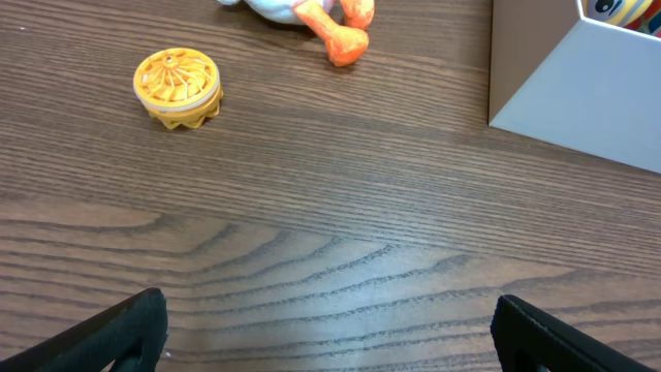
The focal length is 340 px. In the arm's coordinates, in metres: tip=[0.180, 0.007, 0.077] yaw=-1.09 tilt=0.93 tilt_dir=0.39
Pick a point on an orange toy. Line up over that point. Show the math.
Orange toy: pixel (345, 37)
Spot straight below the gripper: (308, 328)
Error right in the picture ≈ 0.016 m
Error up in the picture ≈ 0.189 m
Picture right, in the arm's axes = (cos(yaw), sin(yaw)) = (cos(-1.09), sin(-1.09)) = (0.462, -0.887)
Picture up, in the arm's axes = (-sin(yaw), cos(yaw)) = (0.887, 0.462)
Move = error right × picture right + error up × picture up = 0.016 × (0.462, -0.887) + 0.189 × (0.887, 0.462) = (0.175, 0.073) m
New position = tip + move = (0.180, 0.007) + (0.175, 0.073) = (0.355, 0.080) m
Length of the move = √(0.175² + 0.073²) = 0.190 m
Lined up to begin with (within 0.02 m)? 0.190 ≥ 0.02, so no
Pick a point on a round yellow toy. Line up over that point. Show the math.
Round yellow toy: pixel (178, 88)
Spot straight below the gripper: (308, 328)
Error right in the picture ≈ -0.085 m
Error up in the picture ≈ 0.130 m
Picture right, in the arm's axes = (cos(yaw), sin(yaw)) = (cos(-1.09), sin(-1.09)) = (0.462, -0.887)
Picture up, in the arm's axes = (-sin(yaw), cos(yaw)) = (0.887, 0.462)
Move = error right × picture right + error up × picture up = -0.085 × (0.462, -0.887) + 0.130 × (0.887, 0.462) = (0.076, 0.135) m
New position = tip + move = (0.180, 0.007) + (0.076, 0.135) = (0.256, 0.142) m
Length of the move = √(0.076² + 0.135²) = 0.155 m
Lined up to begin with (within 0.02 m)? 0.155 ≥ 0.02, so no
